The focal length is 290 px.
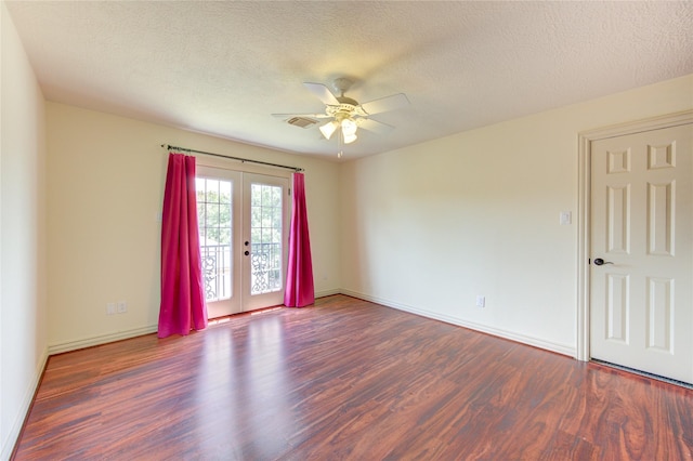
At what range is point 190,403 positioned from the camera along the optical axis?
6.97 feet

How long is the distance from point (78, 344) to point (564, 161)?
5280mm

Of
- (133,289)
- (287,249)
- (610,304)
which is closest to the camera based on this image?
(610,304)

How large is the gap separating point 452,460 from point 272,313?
3178mm

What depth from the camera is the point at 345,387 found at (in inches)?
91.4

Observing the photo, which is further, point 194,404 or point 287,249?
point 287,249

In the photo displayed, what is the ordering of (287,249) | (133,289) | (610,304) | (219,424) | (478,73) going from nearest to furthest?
(219,424) → (478,73) → (610,304) → (133,289) → (287,249)

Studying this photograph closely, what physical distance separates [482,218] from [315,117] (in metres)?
2.34

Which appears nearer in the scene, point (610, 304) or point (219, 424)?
point (219, 424)

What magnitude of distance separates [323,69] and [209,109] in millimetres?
1455

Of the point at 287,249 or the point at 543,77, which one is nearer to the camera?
the point at 543,77

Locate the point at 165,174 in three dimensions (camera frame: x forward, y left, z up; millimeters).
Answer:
(3521, 2198, 676)

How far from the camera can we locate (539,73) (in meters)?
2.28

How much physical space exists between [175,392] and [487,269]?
337 centimetres

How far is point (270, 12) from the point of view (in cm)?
164

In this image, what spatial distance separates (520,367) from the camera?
268 centimetres

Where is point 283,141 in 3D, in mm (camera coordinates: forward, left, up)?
(4082, 890, 1255)

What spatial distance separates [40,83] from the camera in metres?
2.47

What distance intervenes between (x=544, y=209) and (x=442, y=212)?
1181 millimetres

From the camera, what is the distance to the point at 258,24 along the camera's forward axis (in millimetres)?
1738

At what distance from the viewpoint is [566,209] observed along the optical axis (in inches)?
115

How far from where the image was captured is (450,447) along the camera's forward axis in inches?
67.3

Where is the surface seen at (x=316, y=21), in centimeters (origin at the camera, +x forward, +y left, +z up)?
(172, 18, 124)
